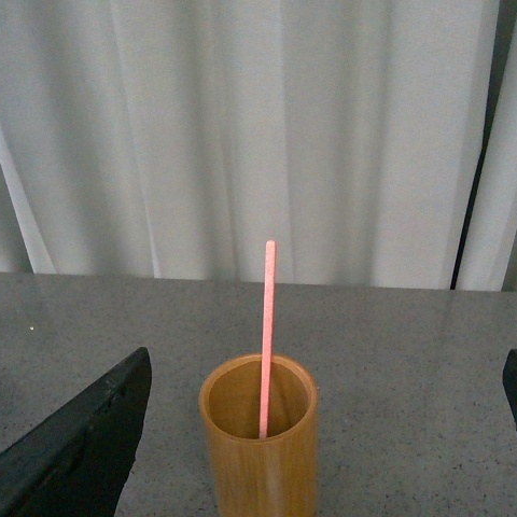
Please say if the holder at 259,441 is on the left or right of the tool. Left
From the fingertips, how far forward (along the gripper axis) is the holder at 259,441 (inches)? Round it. 4 inches
